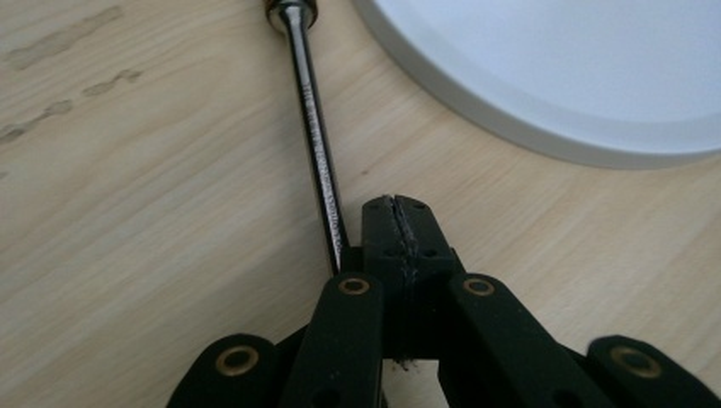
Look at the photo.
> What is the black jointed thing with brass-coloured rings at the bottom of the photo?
The robot's gripper
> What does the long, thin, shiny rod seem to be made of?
It seems to be made of metal.
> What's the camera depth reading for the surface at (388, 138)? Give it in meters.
0.126 m
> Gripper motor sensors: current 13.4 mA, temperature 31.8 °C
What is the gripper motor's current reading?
The gripper motor's current reading is 13.4 mA.
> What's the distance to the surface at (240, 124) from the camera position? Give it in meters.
0.123 m
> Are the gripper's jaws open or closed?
The gripper's jaws are closed, or very nearly so.
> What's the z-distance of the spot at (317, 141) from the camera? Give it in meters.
0.113 m
